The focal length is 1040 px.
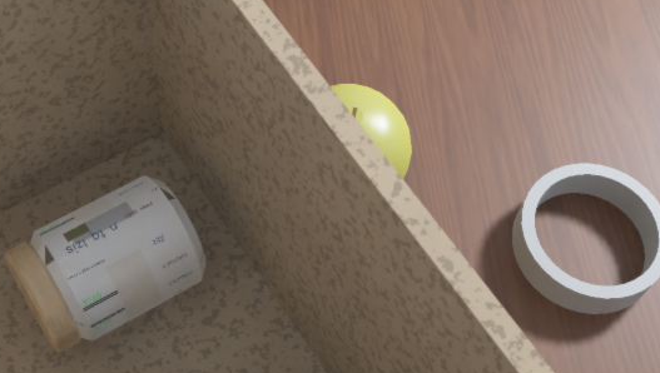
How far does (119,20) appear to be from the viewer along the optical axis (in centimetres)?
54.7

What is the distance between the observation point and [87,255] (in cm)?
54.3

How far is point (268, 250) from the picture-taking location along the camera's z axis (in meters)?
0.58

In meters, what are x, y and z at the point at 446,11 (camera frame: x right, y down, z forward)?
(0.082, -0.123, 0.737)

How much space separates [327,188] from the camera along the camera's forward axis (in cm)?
45.4

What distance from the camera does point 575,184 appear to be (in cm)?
66.4

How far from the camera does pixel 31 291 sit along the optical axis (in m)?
0.53

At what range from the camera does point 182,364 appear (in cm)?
58.9

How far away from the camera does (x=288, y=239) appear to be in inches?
21.18

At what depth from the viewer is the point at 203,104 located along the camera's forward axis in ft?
1.82
